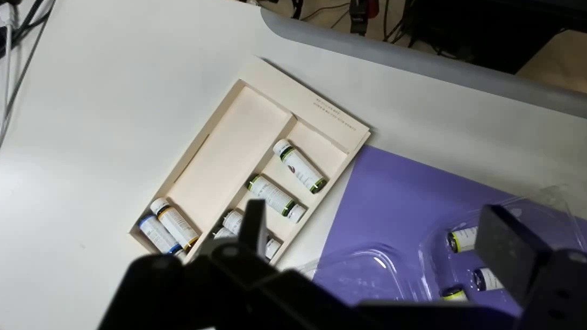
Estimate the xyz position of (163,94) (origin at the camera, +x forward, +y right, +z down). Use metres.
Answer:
(0.557, -0.182, -0.099)

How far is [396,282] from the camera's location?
46.7cm

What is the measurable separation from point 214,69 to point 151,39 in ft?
0.353

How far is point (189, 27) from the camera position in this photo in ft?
1.854

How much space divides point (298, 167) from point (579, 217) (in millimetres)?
330

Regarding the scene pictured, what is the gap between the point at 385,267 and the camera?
472 mm

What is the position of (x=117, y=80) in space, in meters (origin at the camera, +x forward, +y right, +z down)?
(0.572, -0.252, -0.121)

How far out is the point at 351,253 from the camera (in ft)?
1.581

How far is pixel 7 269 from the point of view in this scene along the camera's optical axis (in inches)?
21.91

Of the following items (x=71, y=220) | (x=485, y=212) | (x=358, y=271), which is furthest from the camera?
(x=71, y=220)

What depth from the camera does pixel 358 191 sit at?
492 mm

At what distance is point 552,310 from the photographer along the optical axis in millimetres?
85

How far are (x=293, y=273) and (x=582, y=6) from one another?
0.510 meters

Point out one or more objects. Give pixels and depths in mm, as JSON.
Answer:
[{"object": "tray", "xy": [300, 100], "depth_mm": 494}]

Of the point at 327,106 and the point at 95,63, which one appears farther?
the point at 95,63

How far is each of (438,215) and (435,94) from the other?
0.151m

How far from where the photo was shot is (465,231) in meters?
0.445

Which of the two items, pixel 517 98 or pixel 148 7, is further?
pixel 148 7
